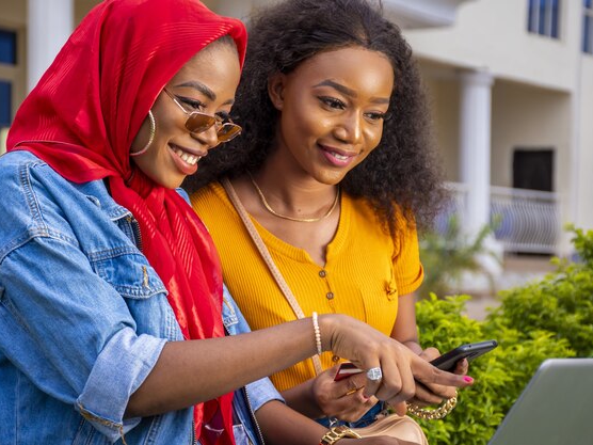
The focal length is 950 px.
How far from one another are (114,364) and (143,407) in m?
0.11

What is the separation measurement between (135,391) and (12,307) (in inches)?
10.2

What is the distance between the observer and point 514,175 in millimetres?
17478

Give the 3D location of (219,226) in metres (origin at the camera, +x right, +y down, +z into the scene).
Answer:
(-0.20, 0.01, 2.42)

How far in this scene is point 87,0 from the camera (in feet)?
37.2

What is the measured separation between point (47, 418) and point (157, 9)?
2.50 ft

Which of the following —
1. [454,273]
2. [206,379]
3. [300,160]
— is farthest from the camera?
[454,273]

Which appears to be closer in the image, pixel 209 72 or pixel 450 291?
pixel 209 72

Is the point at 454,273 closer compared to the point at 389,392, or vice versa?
the point at 389,392

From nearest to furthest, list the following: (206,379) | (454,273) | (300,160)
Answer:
(206,379) → (300,160) → (454,273)

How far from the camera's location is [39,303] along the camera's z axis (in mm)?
1566

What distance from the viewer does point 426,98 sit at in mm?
2806

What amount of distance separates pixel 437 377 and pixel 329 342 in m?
0.24

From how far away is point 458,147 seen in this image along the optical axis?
677 inches

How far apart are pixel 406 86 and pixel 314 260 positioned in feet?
1.98

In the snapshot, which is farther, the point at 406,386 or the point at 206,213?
the point at 206,213

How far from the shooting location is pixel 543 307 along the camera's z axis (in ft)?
12.3

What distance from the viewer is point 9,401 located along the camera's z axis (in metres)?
1.67

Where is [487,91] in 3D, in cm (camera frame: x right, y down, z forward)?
(282, -193, 1398)

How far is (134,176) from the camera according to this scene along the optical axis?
1806 mm

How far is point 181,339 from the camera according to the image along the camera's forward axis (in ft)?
5.55

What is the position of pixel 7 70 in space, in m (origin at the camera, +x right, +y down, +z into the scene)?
(-3.36, -1.76, 11.04)

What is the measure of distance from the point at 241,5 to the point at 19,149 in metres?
7.40
